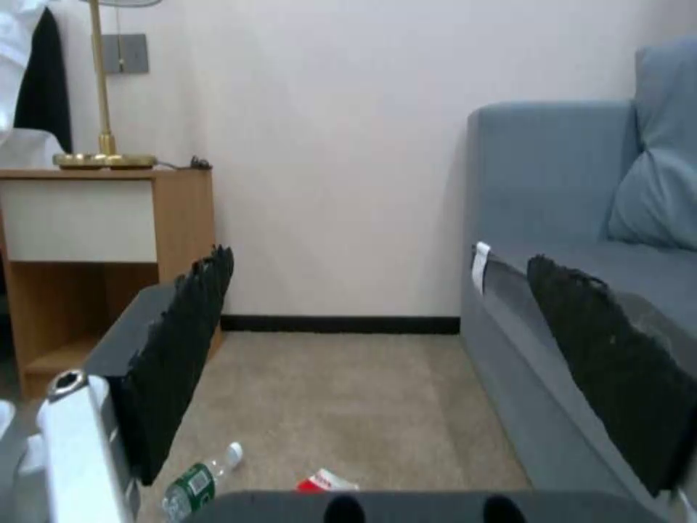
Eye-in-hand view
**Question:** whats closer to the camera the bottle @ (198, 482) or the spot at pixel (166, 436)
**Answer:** spot at pixel (166, 436)

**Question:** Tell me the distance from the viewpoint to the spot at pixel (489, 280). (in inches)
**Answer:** 32.2

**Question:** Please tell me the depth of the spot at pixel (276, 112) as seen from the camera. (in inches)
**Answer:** 46.3

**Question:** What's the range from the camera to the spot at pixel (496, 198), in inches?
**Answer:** 40.2

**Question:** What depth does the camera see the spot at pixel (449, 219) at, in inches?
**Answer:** 47.3

